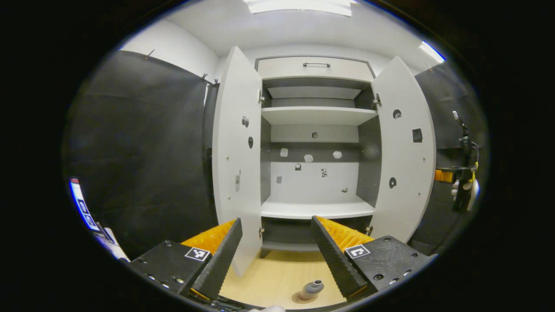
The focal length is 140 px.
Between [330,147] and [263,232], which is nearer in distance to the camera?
[263,232]

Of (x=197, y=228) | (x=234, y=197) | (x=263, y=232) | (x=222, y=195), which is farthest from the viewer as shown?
(x=197, y=228)

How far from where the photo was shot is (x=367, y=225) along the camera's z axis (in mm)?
422

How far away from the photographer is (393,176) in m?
0.32

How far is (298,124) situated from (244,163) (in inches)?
18.26

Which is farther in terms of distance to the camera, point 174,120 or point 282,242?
point 174,120

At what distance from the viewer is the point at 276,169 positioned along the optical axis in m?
0.74

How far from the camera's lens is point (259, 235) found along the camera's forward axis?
1.501 ft

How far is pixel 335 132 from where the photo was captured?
0.68m

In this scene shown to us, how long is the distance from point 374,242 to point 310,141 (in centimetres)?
67.5

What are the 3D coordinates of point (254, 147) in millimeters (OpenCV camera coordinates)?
(-71, -37, 424)

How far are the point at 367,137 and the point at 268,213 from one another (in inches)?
22.26

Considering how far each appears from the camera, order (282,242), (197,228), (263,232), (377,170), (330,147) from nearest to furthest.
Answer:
(377,170) < (282,242) < (263,232) < (330,147) < (197,228)

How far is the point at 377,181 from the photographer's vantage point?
1.398 feet

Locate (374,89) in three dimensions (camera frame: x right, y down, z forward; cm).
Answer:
(38.2, -30.8, 38.0)

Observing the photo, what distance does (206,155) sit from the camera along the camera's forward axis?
3.332ft

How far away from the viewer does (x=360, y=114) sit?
467mm

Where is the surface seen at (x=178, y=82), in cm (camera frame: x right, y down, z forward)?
(-71.2, -61.7, 66.3)

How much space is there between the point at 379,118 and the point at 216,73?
1.88 metres

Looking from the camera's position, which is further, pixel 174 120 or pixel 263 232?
pixel 174 120

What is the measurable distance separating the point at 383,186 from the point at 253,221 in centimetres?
46.8

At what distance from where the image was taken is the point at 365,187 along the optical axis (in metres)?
0.54

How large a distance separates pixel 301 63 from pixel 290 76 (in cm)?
9.3
